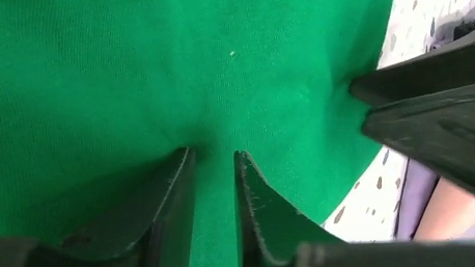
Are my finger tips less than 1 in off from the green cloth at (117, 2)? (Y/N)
N

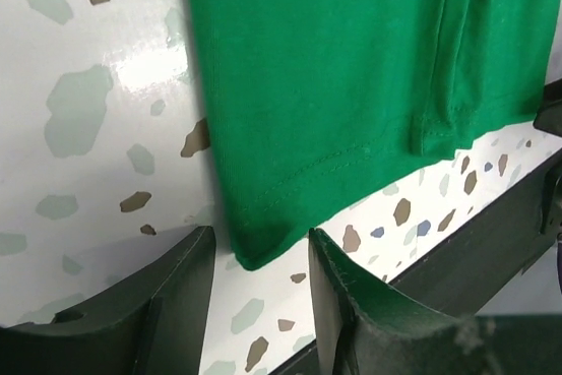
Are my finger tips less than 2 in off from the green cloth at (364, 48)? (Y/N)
N

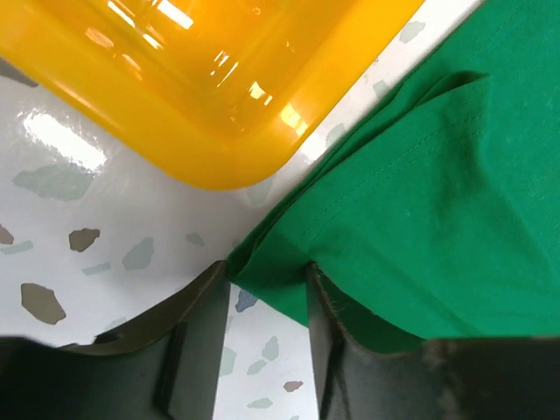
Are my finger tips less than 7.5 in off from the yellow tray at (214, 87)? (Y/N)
Y

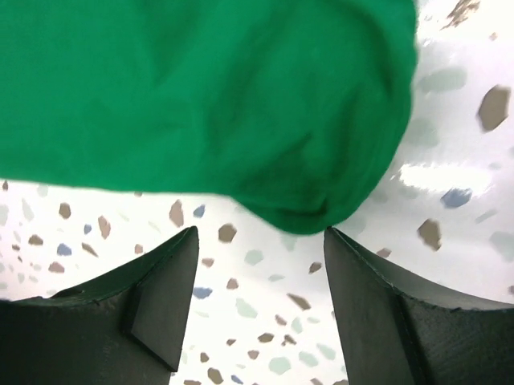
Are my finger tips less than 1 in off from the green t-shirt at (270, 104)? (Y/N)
N

